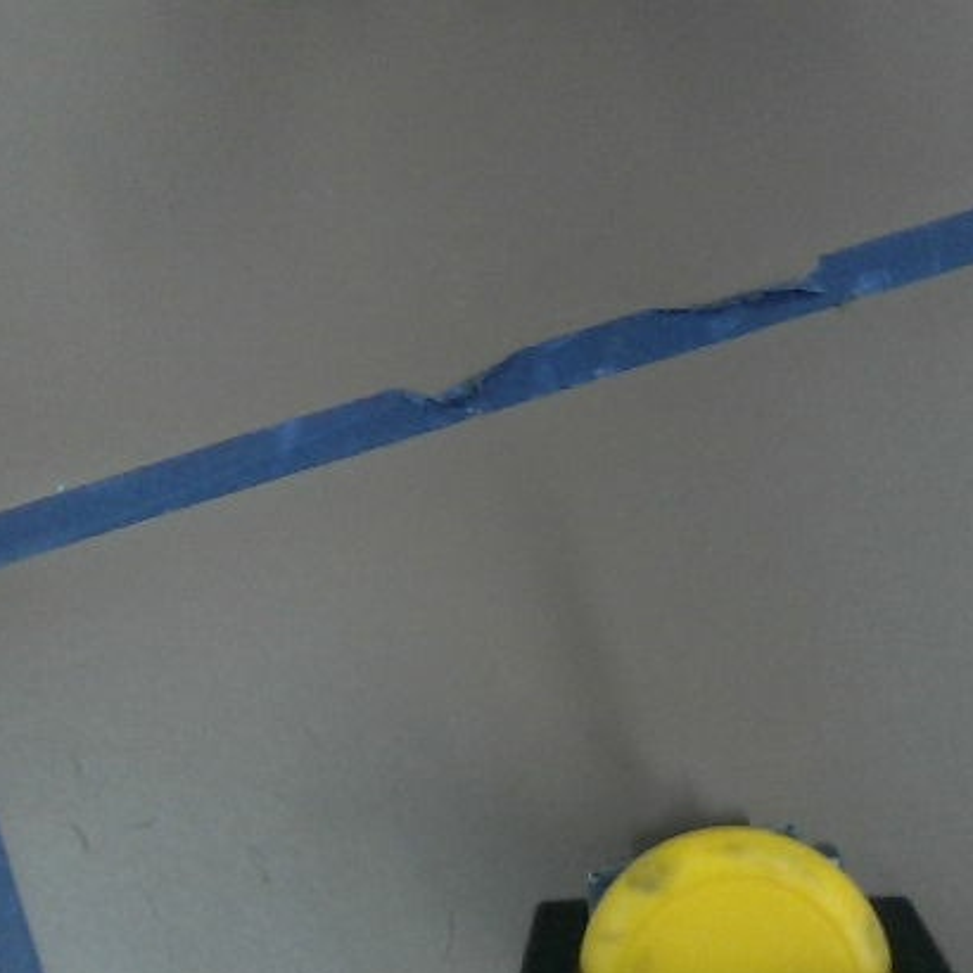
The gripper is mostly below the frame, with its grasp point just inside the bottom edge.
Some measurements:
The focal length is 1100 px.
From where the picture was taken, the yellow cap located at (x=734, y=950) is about 13.9 cm away.
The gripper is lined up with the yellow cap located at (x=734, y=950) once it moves 0.0 cm to the right and 1.2 cm up.
